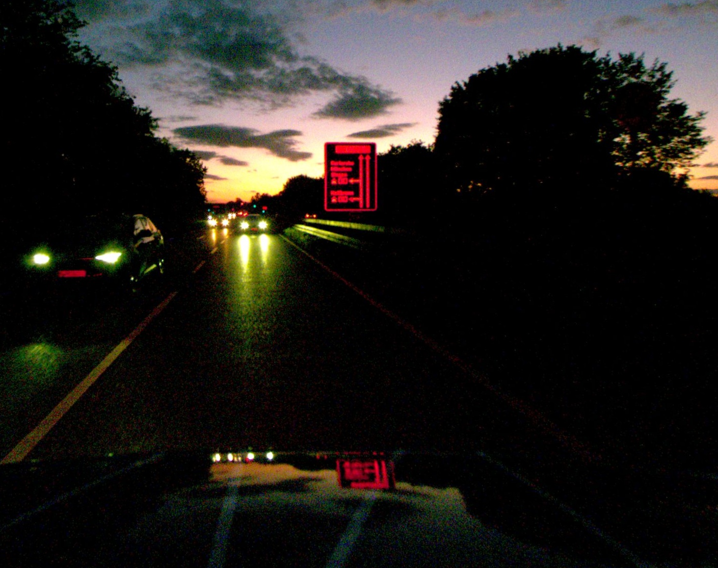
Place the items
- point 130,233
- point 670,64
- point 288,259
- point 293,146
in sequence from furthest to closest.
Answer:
point 670,64, point 293,146, point 288,259, point 130,233

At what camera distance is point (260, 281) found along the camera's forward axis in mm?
11126

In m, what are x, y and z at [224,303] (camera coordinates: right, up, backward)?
(-2.51, -0.40, -8.52)

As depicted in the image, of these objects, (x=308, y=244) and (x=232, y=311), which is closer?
(x=232, y=311)

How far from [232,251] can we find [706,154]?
24205mm

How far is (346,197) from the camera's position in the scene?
73.5 feet

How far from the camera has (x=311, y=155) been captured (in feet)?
71.2

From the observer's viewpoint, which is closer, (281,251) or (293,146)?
(281,251)

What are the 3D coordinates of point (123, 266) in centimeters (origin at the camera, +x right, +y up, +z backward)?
(-439, 25, -800)

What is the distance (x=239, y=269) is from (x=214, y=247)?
9.06 m

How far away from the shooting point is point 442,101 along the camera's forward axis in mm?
37152

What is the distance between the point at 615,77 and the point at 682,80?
9.34 ft

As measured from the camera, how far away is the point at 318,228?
23.2 meters

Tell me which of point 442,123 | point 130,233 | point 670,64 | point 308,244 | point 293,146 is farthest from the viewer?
point 442,123

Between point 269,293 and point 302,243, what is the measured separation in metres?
12.3

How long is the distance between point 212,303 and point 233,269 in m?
5.00

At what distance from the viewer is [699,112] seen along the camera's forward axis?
27998mm

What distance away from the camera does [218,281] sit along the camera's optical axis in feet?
36.0

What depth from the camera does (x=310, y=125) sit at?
2115cm

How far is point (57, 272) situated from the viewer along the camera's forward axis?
7.22 metres

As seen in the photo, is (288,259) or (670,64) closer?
(288,259)

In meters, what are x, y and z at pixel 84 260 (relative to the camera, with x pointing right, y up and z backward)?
(-4.83, 0.32, -7.41)

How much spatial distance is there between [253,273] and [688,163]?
27.0 m
